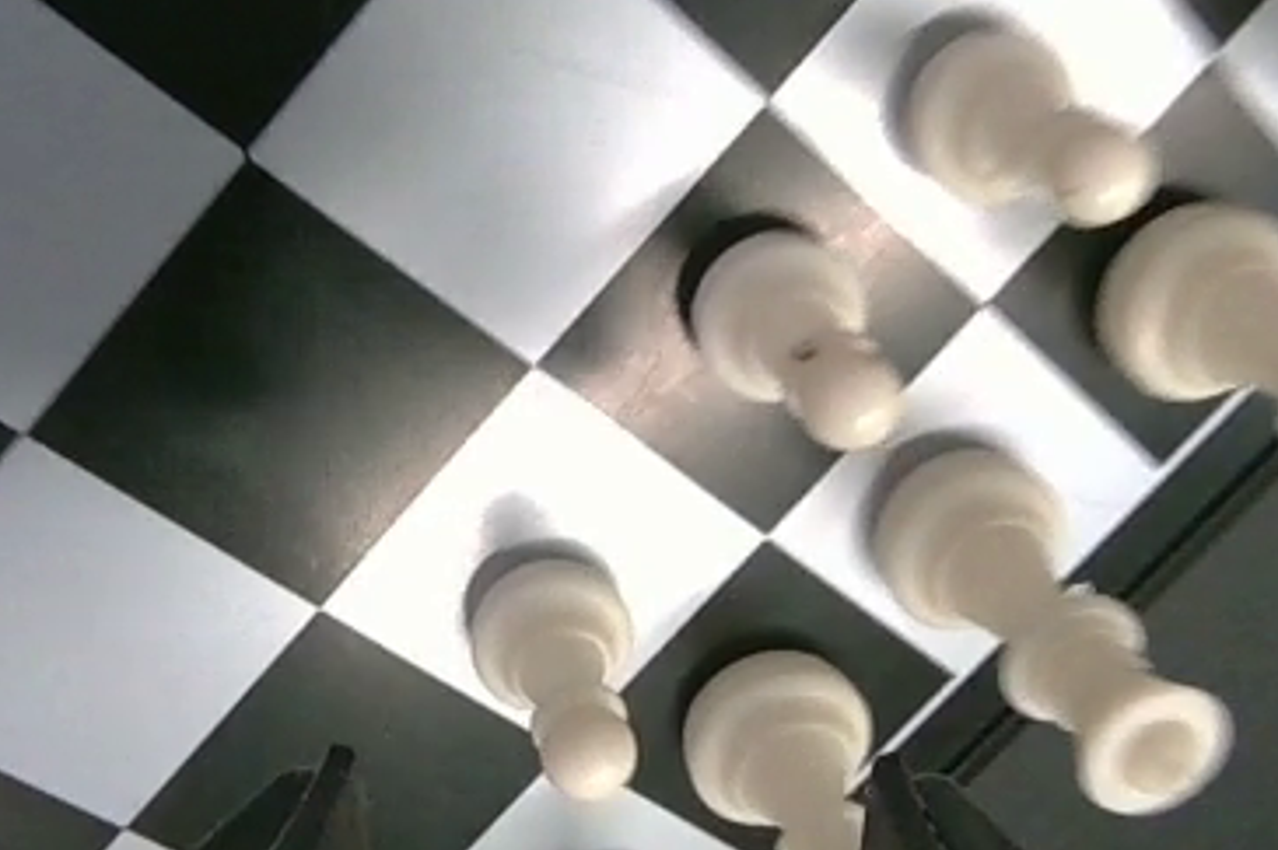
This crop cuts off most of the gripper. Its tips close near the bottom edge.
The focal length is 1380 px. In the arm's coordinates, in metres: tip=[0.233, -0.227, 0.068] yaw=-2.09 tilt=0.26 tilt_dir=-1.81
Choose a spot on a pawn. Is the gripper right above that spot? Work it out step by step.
Pawn: at (782, 309)
Spot straight below the gripper: (520, 561)
Error right in the picture ≈ 0.023 m
Error up in the picture ≈ 0.027 m
Picture right, in the arm's axes = (cos(yaw), sin(yaw)) = (cos(-2.09), sin(-2.09)) = (-0.496, -0.868)
Picture up, in the arm's axes = (-sin(yaw), cos(yaw)) = (0.868, -0.496)
Move = error right * picture right + error up * picture up = 0.023 * (-0.496, -0.868) + 0.027 * (0.868, -0.496) = (0.012, -0.033) m
Goal = tip + move = (0.233, -0.227) + (0.012, -0.033) = (0.245, -0.260) m
Length of the move = sqrt(0.012^2 + (-0.033)^2) = 0.035 m
Lined up (within 0.02 m)? 0.035 >= 0.02, so no
